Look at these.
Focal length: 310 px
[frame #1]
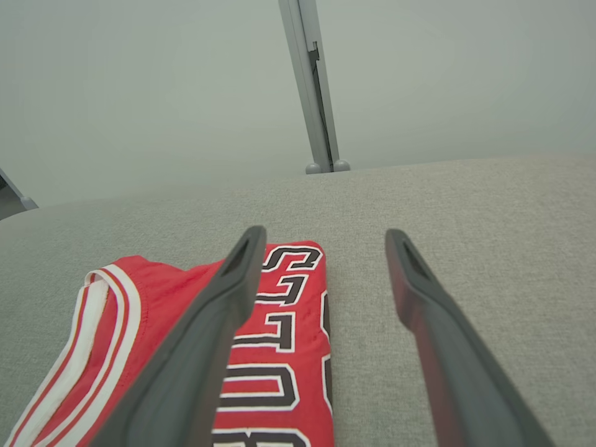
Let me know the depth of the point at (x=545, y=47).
49.1cm.

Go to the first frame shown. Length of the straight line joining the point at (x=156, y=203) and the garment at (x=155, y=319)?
28.1cm.

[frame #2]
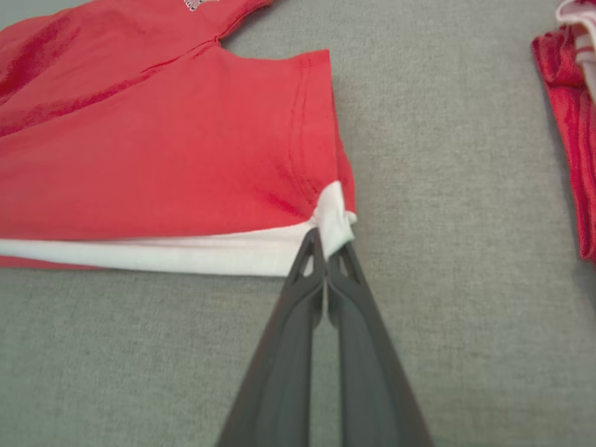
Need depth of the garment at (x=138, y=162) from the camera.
19.8cm.

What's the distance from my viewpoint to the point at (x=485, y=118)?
15.6cm.

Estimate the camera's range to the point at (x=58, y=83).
25.8cm.

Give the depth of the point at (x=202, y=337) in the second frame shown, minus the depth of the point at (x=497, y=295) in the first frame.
-6.0cm.

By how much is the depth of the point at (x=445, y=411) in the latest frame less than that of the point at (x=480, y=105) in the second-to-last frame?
46.3cm.

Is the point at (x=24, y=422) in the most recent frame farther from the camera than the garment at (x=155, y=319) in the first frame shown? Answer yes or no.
No.

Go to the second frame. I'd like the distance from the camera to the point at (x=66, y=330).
17.7cm.

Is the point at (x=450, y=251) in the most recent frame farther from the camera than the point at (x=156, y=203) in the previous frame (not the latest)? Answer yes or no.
No.

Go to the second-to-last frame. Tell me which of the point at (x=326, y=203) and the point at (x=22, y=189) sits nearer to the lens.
The point at (x=326, y=203).

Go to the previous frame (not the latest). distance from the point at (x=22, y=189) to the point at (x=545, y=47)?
145.5cm.

